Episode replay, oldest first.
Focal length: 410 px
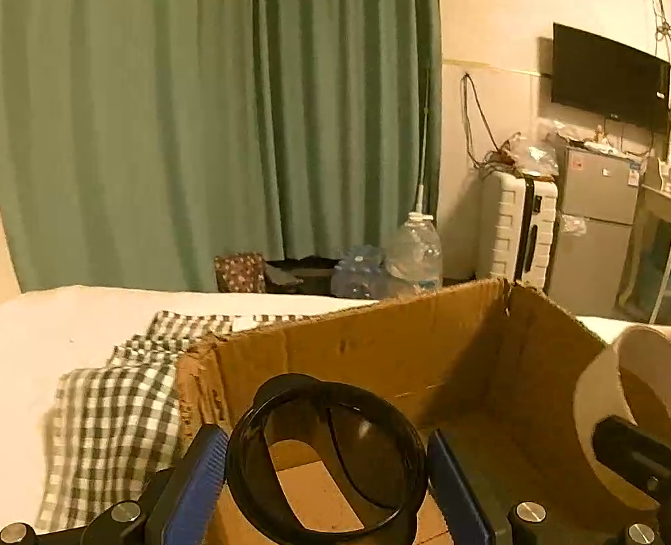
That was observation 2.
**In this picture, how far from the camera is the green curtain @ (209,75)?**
53.3 inches

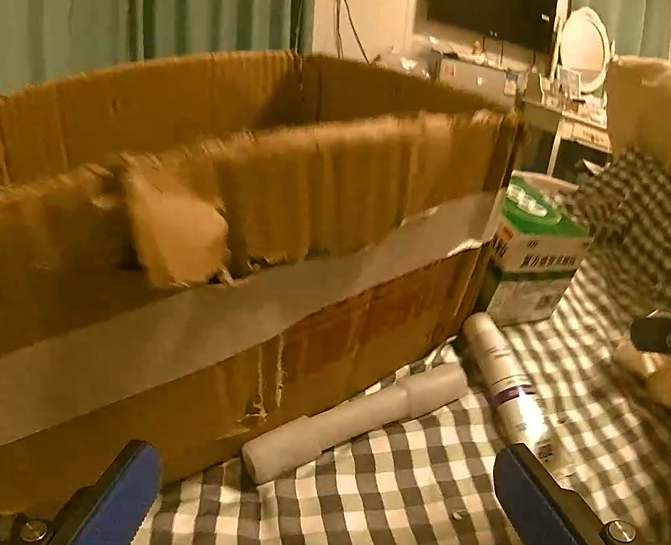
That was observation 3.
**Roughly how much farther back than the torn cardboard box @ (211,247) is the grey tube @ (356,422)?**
3.8 inches

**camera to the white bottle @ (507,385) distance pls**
8.0 inches

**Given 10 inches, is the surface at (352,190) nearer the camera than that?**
yes

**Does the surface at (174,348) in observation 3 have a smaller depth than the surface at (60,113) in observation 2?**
yes

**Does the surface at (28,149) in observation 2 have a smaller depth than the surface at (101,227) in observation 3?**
no

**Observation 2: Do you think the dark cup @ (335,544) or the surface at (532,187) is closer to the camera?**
the dark cup @ (335,544)

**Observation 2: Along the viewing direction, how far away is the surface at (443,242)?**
76.6 inches

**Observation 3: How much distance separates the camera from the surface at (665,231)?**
13.4 inches

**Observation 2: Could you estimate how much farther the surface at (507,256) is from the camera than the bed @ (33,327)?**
41.3 inches

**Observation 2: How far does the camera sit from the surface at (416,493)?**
4.0 inches

